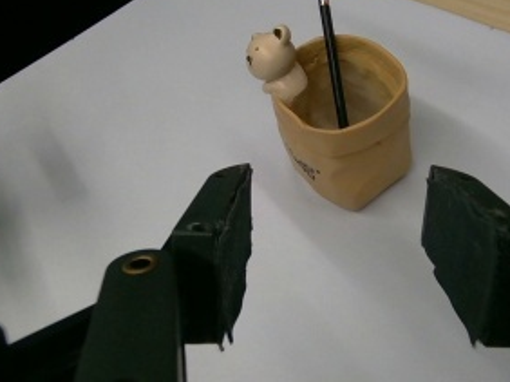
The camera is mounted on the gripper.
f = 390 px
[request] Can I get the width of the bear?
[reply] The span of the bear from edge to edge is 22 mm.
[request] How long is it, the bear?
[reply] The longest visible dimension of the bear is 38 mm.
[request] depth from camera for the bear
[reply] The distance from the camera to the bear comes out to 199 mm.
